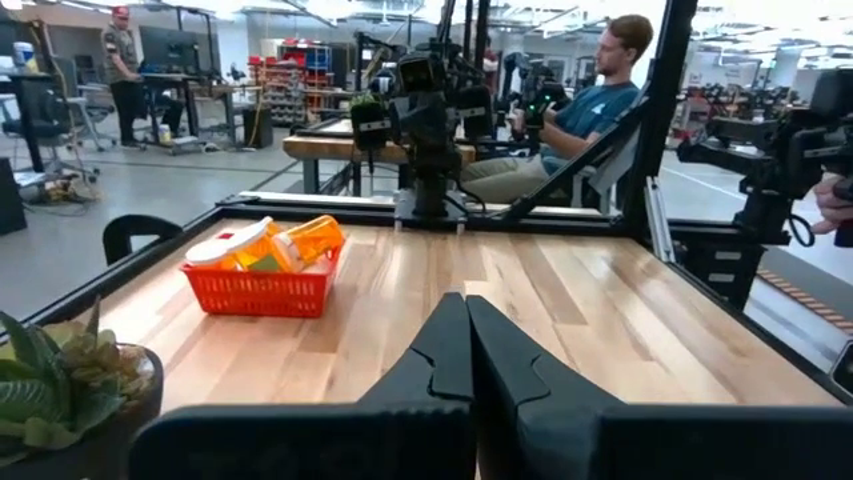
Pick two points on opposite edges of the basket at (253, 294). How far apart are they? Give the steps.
Actual size ≈ 13.9 cm
Edge pixels: (196, 296), (332, 282)
Size in the image = √((332 − 196)² + (296 − 282)²) = 137 px
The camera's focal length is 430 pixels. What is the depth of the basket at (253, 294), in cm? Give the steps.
Depth = focal length × actual size / size in the image = 430 × 13.9 / 137 = 43.6 cm
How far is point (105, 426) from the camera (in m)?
0.232
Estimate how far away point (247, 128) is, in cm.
514.7
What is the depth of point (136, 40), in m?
4.628
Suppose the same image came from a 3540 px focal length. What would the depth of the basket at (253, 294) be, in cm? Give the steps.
Depth = focal length × actual size / size in the image = 3540 × 13.9 / 137 = 359.2 cm
